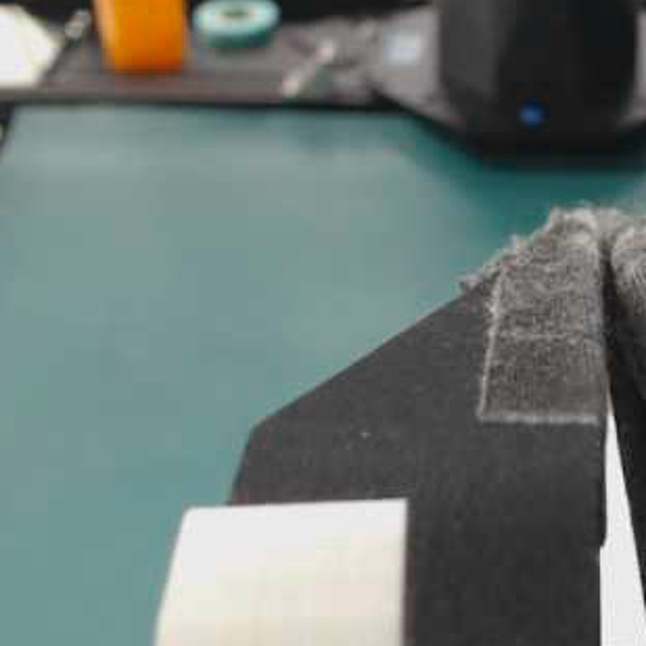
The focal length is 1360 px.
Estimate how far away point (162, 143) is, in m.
0.789
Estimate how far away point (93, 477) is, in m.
0.546
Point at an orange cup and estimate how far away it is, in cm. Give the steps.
Position in the image: (139, 9)
Endpoints: (93, 12), (189, 12)
Size in pixels = 189 - 93 = 96 px
Real size: about 6.0 cm
Depth = focal length * real size / size in pixels = 1360 * 6.0 / 96 = 85.0 cm
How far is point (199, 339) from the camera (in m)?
0.626
